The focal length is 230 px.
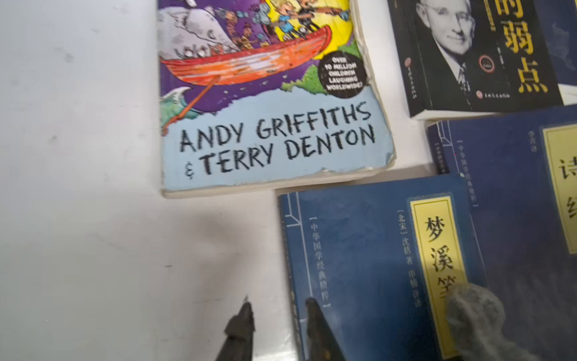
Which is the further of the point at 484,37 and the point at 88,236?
the point at 484,37

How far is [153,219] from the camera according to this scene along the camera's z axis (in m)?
0.125

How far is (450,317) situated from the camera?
146 millimetres

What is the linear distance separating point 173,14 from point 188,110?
0.060 meters

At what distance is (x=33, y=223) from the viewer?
109 mm

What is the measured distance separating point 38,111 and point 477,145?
0.982ft

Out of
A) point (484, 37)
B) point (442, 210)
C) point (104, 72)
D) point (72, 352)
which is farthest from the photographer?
point (484, 37)

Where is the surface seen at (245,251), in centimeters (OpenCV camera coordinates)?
(-2.6, 4.0, 13.5)

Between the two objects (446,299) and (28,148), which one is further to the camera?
(446,299)

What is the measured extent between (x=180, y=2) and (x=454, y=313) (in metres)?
0.246

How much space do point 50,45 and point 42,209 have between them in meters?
0.093

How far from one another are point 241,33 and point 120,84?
0.081 metres

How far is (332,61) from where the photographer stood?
0.145 meters

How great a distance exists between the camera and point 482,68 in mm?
208

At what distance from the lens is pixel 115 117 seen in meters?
0.130

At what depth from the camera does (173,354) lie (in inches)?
4.47

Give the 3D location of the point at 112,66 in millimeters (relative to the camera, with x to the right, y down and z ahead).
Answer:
(-111, -67, 136)

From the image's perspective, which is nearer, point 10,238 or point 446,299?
point 10,238

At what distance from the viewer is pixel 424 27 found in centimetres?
20.2

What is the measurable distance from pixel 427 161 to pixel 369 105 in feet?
0.273

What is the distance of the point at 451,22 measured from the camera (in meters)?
0.212

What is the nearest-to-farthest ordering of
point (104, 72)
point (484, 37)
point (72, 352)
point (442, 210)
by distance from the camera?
point (72, 352) < point (104, 72) < point (442, 210) < point (484, 37)

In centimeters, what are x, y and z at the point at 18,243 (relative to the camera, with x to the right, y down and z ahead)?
(-13.6, 3.0, 10.6)
